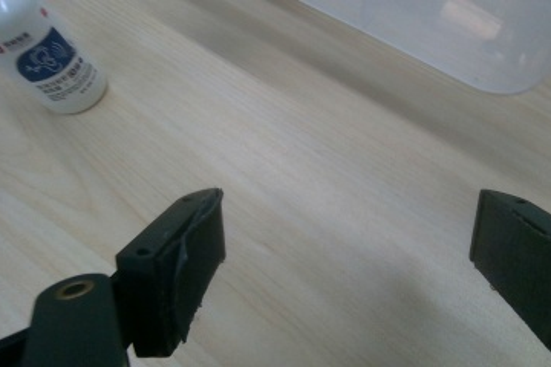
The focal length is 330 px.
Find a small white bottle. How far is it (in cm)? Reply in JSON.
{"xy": [35, 54], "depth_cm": 13.2}
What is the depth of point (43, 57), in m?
0.14
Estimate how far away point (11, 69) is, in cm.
13.4
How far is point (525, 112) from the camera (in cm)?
16.0
